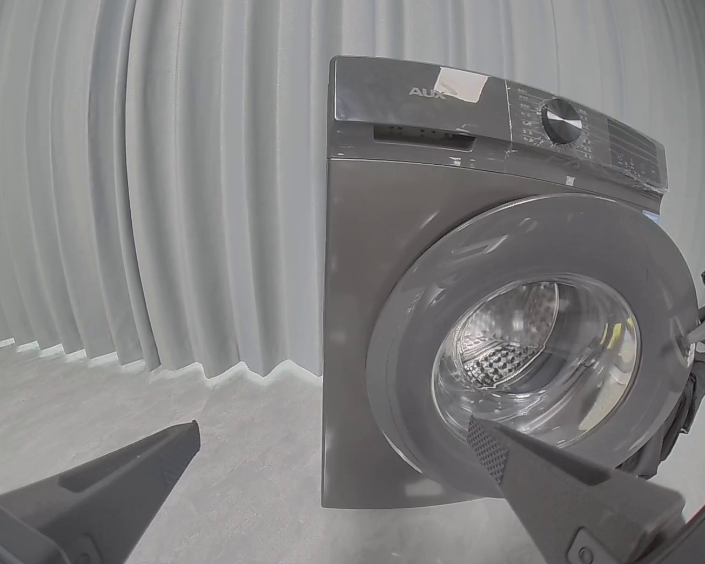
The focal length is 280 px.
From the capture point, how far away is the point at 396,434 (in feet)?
1.326

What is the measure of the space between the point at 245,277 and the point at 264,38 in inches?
29.51

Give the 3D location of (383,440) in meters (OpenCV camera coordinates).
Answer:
(0.056, 0.271, 0.442)

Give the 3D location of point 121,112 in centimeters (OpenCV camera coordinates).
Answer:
(-69.0, -52.5, 60.6)

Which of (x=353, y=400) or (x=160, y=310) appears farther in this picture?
(x=160, y=310)

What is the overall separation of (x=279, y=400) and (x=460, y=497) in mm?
617

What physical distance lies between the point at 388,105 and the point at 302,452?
80.1cm

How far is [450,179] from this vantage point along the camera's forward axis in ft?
1.024

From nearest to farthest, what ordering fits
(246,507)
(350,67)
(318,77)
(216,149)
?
1. (350,67)
2. (246,507)
3. (318,77)
4. (216,149)

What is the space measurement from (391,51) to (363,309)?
0.767m

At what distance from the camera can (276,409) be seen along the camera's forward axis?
839mm

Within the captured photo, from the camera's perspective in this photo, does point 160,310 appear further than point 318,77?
Yes

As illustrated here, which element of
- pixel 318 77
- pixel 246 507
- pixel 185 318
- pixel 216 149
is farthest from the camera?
pixel 185 318

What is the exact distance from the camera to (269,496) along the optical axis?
55.1 cm

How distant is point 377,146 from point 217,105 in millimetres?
711

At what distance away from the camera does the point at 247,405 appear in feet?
2.745

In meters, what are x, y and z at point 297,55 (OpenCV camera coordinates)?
(-0.147, -0.657, 0.668)

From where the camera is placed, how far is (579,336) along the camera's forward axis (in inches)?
15.84

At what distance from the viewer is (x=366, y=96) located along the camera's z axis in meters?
0.273

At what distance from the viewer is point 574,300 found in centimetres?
39.9

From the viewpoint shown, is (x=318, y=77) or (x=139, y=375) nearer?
(x=318, y=77)

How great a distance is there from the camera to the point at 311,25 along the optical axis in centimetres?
62.1

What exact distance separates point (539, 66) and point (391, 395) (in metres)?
1.131
